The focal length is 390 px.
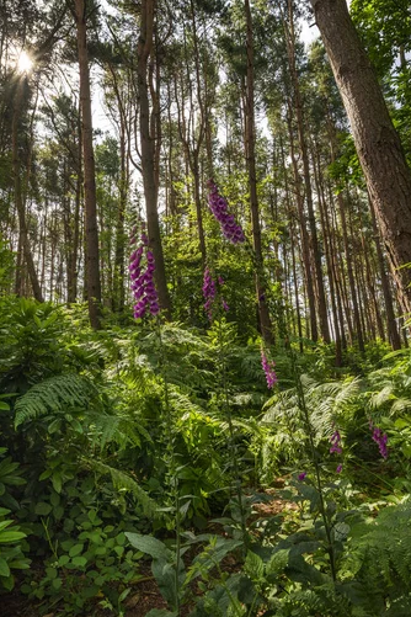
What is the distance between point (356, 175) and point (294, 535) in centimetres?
671

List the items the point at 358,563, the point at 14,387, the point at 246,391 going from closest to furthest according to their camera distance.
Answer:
the point at 358,563, the point at 14,387, the point at 246,391

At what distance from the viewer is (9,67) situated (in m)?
14.3

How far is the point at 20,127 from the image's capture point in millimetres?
15974

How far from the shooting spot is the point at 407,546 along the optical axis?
1.19m

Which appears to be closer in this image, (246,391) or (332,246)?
(246,391)

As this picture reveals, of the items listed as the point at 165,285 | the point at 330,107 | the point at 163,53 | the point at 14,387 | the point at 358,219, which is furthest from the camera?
the point at 358,219

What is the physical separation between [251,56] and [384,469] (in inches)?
331

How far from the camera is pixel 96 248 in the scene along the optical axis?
7.04 meters

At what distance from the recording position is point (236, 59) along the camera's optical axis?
12.4 meters

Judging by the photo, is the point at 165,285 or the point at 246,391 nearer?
the point at 246,391

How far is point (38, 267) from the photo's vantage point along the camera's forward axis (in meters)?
33.3

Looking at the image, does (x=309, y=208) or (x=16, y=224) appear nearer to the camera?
(x=309, y=208)

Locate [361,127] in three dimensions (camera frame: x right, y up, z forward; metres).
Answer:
(1.10, 1.28, 2.76)

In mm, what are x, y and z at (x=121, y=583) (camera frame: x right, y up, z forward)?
(-444, -1442, 2080)

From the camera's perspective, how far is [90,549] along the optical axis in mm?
2071

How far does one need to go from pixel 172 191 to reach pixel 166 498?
16.1 meters

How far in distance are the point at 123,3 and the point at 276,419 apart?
11080mm

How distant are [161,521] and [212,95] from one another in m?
15.5

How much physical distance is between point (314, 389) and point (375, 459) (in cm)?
99

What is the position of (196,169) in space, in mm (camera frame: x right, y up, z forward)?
(-275, 4095, 11429)

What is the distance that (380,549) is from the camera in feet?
3.99

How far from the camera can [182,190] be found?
43.3 feet
